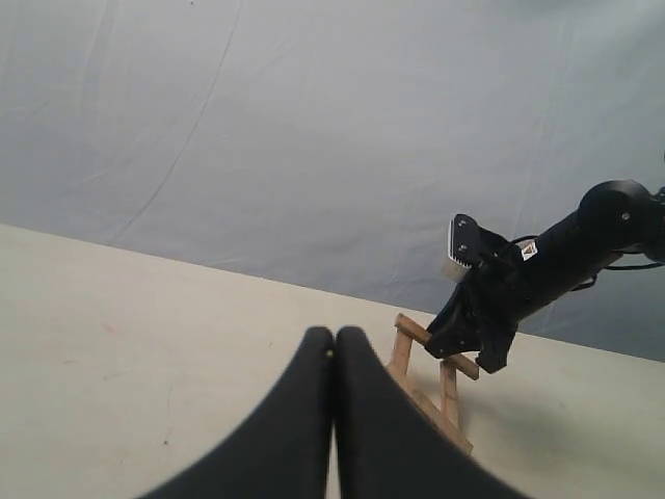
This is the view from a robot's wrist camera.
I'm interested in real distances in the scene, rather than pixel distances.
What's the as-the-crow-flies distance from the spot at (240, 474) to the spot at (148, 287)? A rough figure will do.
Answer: 58 centimetres
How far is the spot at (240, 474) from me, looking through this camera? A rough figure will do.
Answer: 6 centimetres
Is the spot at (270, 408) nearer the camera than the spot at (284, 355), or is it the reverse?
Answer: the spot at (270, 408)
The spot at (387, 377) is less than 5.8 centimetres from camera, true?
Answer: no
